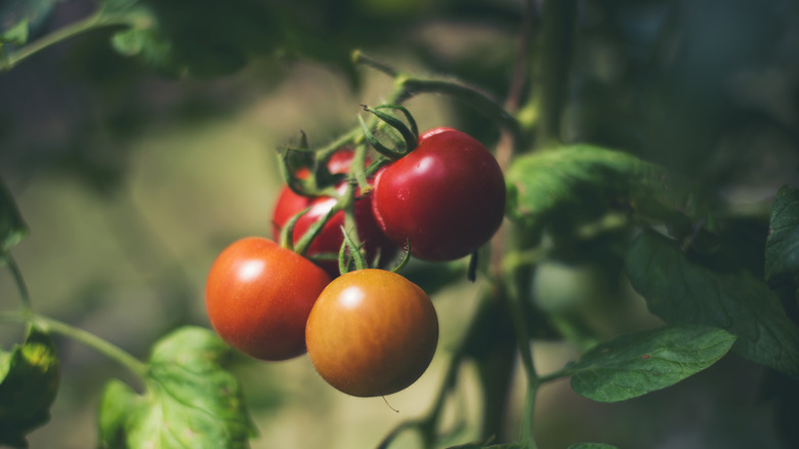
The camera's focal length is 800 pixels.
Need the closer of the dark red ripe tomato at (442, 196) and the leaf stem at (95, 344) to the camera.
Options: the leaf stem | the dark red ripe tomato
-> the dark red ripe tomato
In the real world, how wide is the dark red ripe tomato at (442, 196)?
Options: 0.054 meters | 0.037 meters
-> 0.037 meters
